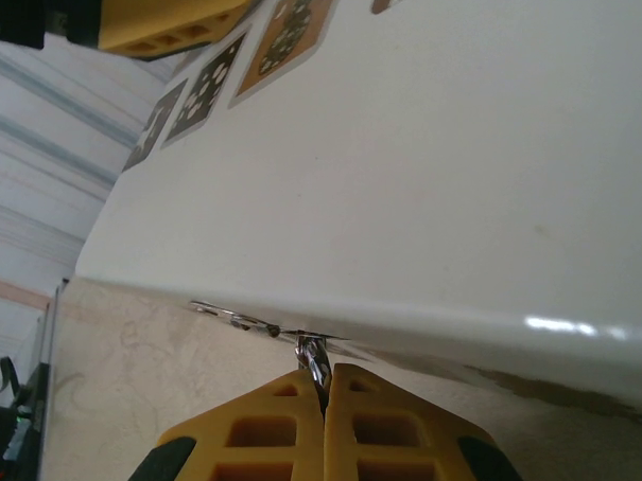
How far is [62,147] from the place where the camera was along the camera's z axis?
0.620 metres

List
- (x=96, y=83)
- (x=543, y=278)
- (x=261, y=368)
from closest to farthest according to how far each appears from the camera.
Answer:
(x=543, y=278)
(x=261, y=368)
(x=96, y=83)

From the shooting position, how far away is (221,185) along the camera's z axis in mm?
89

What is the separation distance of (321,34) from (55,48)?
0.657 m

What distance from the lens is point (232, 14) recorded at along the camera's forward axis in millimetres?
136

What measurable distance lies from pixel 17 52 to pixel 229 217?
66.9 cm

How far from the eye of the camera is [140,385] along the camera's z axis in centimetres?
27.9

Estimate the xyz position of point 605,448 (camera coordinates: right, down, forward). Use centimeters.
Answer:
(6.1, 4.5, 8.9)

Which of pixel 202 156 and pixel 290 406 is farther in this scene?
pixel 202 156

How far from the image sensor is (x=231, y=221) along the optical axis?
78mm

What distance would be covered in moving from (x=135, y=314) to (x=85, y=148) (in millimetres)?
405

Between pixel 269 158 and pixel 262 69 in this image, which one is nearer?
pixel 269 158

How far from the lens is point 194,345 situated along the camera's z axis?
0.808 feet

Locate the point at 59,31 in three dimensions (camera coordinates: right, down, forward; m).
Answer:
(-0.104, -0.083, 0.165)

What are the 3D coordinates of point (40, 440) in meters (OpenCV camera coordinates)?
(-0.259, 0.185, 0.386)

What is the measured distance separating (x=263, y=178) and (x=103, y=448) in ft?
0.935

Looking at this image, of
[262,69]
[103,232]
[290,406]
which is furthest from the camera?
[103,232]

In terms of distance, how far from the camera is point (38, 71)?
0.578m

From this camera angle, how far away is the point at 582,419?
94mm

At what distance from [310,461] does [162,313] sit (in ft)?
0.889

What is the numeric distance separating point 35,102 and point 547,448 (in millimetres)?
714

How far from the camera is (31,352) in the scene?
0.607 metres
